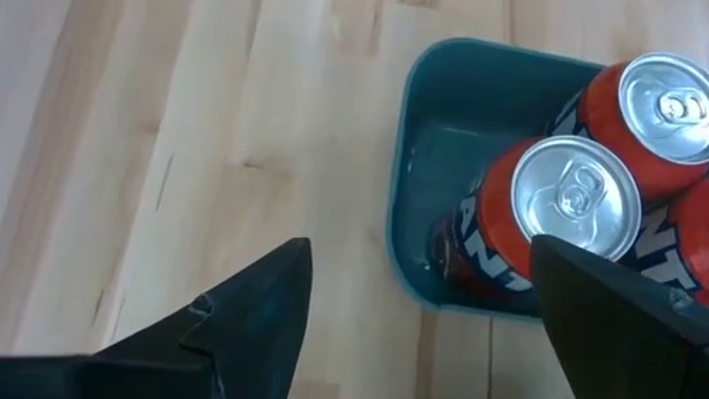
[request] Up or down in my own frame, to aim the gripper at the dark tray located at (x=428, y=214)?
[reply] Down.
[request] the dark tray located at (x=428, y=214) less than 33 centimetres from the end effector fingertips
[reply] Yes.
